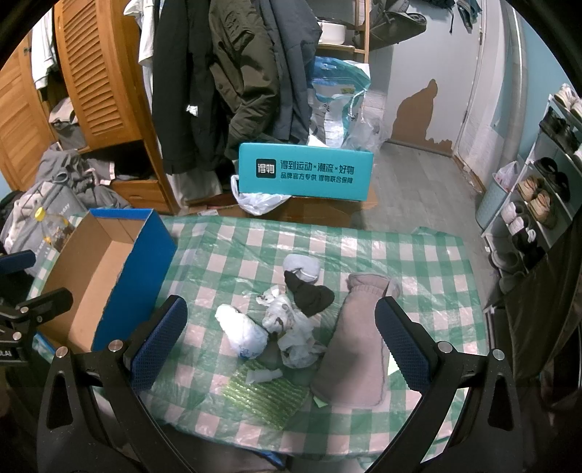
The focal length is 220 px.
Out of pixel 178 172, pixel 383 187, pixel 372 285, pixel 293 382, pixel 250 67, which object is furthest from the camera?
pixel 383 187

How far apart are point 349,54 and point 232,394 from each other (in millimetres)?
907

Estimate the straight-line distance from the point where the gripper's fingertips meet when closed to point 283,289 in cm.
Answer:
23.0

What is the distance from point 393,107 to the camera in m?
1.23

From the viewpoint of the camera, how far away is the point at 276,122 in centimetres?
52.6

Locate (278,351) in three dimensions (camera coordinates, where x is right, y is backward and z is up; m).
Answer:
(-0.005, -0.309, -0.177)

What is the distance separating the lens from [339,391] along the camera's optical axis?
0.24 m

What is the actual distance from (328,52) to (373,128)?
1.060ft

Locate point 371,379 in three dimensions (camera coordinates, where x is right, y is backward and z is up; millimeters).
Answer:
(125, -246, -199)

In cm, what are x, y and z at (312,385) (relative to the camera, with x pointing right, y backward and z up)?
(4.3, -26.2, -21.1)

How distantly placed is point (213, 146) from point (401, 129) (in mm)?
1400

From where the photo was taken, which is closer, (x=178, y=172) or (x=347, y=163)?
(x=347, y=163)

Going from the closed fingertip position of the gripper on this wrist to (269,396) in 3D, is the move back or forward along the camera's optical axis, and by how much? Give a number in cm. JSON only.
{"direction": "forward", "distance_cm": 11.7}

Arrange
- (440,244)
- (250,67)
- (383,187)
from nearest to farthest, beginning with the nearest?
(440,244), (250,67), (383,187)

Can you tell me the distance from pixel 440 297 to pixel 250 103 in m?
0.59

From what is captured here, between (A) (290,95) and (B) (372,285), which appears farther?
(A) (290,95)

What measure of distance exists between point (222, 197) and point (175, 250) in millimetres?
492

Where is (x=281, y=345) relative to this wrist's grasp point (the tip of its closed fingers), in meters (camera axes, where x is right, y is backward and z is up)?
(-0.001, -0.143, -0.108)

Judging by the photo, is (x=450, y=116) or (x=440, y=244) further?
(x=450, y=116)

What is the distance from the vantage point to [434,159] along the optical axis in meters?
1.33

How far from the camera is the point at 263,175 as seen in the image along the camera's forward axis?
563 mm

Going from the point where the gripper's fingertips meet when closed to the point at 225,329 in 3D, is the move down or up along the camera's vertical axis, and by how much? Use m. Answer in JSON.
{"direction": "down", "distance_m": 0.100}

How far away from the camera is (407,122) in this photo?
1.28m

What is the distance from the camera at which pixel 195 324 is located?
32.3 cm

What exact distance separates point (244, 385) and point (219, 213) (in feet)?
2.09

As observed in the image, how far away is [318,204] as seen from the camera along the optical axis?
62.1cm

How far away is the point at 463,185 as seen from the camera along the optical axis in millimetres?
1140
